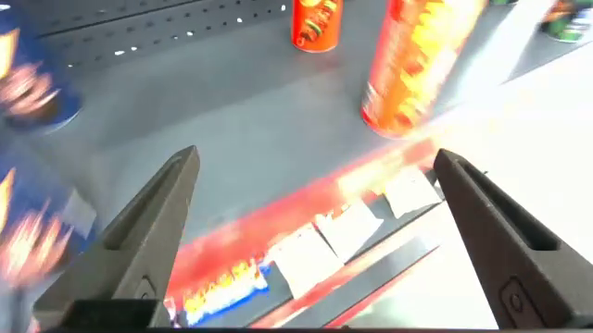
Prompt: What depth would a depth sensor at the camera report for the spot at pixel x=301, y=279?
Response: ~24.7 in

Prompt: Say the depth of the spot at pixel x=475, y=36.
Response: ~17.7 in

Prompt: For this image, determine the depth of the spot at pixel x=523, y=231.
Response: ~3.4 in

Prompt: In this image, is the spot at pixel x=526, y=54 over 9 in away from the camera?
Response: yes

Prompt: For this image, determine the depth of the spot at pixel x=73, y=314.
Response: ~2.4 in

